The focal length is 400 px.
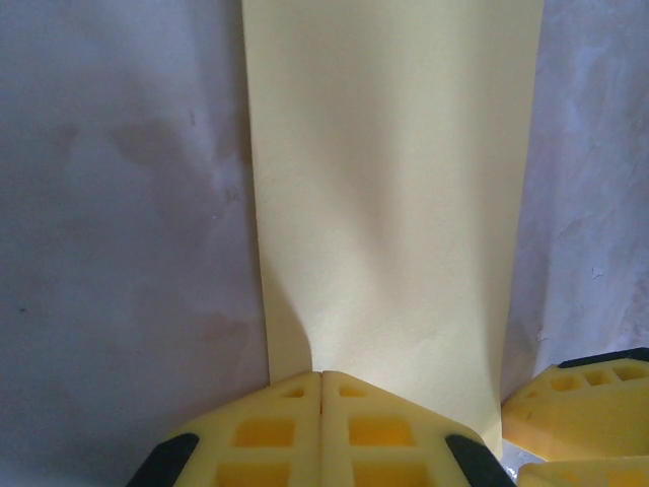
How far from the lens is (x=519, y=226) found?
13.5 centimetres

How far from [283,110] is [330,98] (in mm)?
11

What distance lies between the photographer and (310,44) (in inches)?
2.85

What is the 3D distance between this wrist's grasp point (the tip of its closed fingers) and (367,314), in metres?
0.022

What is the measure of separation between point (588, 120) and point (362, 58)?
4.55 inches

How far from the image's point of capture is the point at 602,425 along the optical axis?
5.87 inches

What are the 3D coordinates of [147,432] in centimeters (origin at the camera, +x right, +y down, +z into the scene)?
(-3.1, 3.4, 7.1)

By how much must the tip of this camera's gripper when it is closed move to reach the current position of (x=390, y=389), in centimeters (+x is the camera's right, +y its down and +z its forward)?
(2.0, 0.6, 1.9)

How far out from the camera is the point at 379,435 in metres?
0.073

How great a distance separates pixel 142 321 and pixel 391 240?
59mm

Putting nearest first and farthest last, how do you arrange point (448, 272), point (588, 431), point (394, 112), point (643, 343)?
point (394, 112), point (448, 272), point (588, 431), point (643, 343)

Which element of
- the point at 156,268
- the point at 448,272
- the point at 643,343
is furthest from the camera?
the point at 643,343

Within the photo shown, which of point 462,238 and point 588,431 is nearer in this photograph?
point 462,238

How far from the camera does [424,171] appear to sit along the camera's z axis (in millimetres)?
99

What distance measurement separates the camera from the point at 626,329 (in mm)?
248

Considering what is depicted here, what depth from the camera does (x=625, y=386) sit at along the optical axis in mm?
147

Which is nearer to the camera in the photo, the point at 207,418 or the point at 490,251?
the point at 207,418

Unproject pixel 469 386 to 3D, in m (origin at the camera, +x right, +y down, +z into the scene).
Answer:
(0.053, 0.049, 0.140)

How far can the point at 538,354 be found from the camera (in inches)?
6.76

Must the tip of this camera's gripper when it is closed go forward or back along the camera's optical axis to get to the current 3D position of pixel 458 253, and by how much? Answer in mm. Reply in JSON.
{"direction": "forward", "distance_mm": 23}

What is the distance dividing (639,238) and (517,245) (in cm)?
13.8

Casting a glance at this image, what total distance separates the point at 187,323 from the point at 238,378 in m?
0.018

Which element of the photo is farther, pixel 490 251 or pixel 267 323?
pixel 490 251

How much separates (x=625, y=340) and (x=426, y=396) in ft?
0.681

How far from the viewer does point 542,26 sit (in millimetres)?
115

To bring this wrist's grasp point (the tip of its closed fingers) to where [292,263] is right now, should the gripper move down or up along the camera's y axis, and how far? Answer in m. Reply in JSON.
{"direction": "up", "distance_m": 0.031}

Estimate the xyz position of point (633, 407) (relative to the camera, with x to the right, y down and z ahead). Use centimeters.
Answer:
(11.6, 5.9, 14.6)
